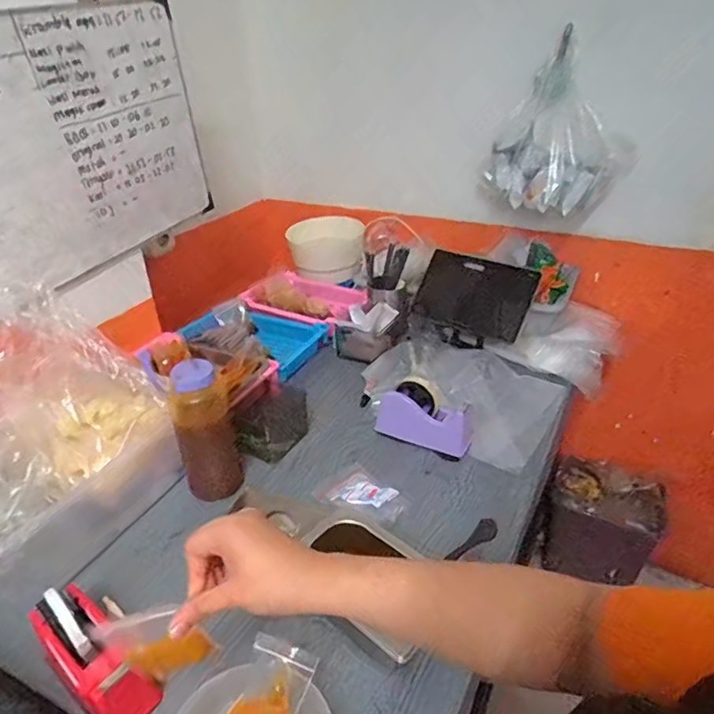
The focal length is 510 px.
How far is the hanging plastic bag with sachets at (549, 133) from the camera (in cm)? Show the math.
Opposite edges: (573, 23), (481, 179)
True size ≈ 38.1 cm
Size in pixels = √((573 - 481)² + (179 - 23)²) = 181 px
Depth = focal length · true size / size in pixels = 510 · 38.1 / 181 = 107.4 cm
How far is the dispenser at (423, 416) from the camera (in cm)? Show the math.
Opposite edges: (379, 400), (469, 430)
True size ≈ 16.1 cm
Size in pixels = √((469 - 379)² + (430 - 400)²) = 95 px
Depth = focal length · true size / size in pixels = 510 · 16.1 / 95 = 86.4 cm
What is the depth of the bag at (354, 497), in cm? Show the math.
Opposite edges: (326, 480), (403, 510)
True size ≈ 12.1 cm
Size in pixels = √((403 - 326)² + (510 - 480)²) = 83 px
Depth = focal length · true size / size in pixels = 510 · 12.1 / 83 = 74.3 cm
